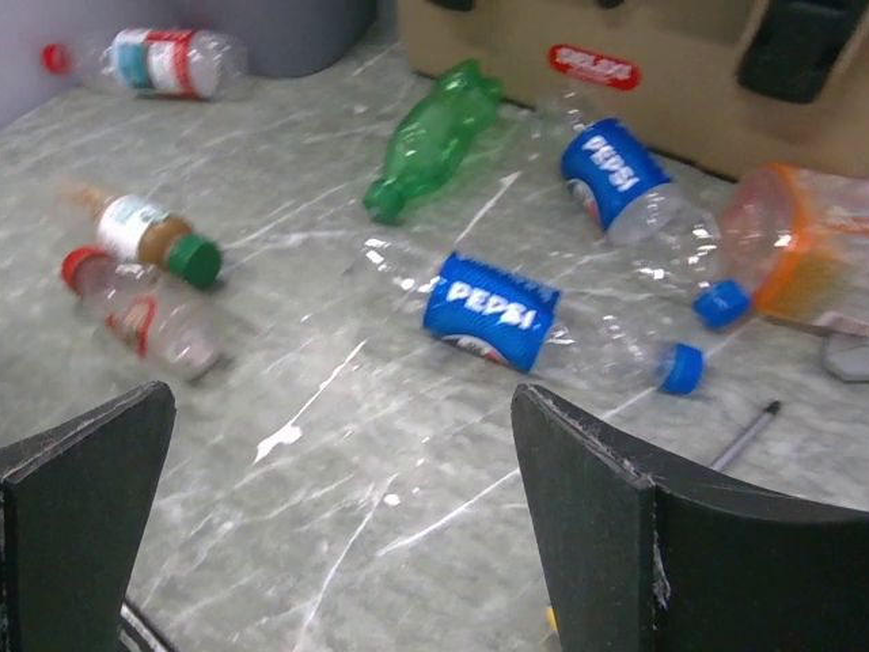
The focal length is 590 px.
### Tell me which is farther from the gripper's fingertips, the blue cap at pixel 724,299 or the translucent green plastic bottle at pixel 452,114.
the translucent green plastic bottle

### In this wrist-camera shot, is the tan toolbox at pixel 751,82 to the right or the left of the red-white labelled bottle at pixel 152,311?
right

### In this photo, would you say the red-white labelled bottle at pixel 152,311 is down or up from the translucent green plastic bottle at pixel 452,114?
down

